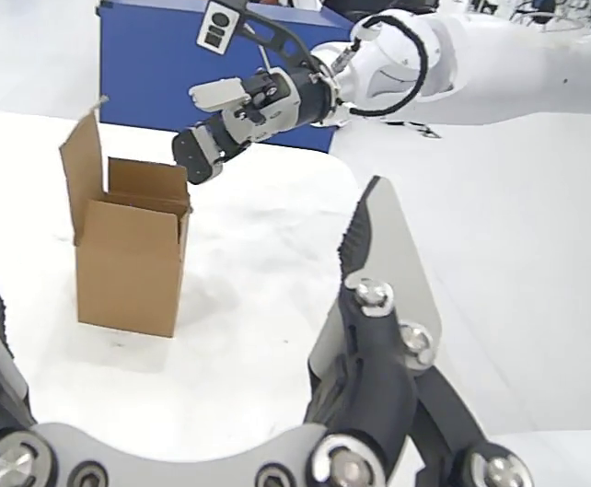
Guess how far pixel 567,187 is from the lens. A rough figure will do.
Around 285 cm.

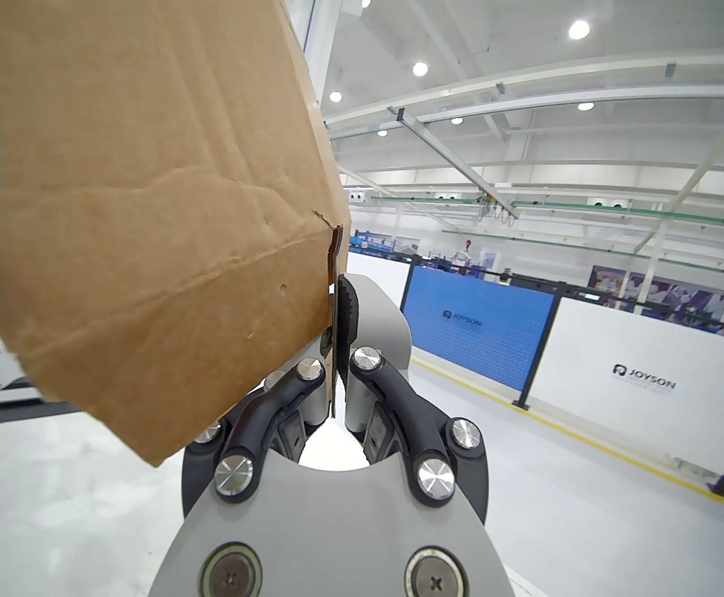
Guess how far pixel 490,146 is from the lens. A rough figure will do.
Around 593 cm.

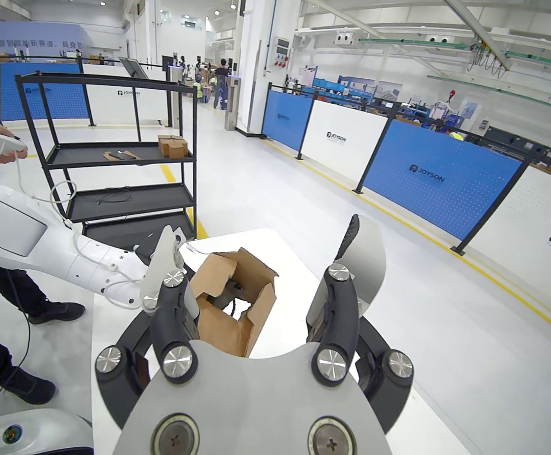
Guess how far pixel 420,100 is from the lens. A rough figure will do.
Around 445 cm.

